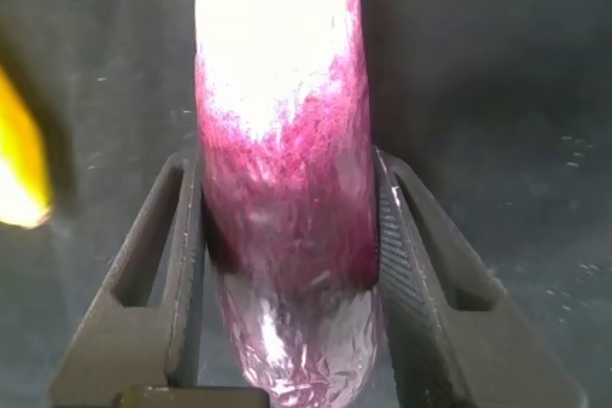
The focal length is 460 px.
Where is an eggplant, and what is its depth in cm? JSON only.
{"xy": [283, 138], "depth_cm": 9.2}
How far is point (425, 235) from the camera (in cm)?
9.6
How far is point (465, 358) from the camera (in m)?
0.07
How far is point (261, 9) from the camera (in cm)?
8.5
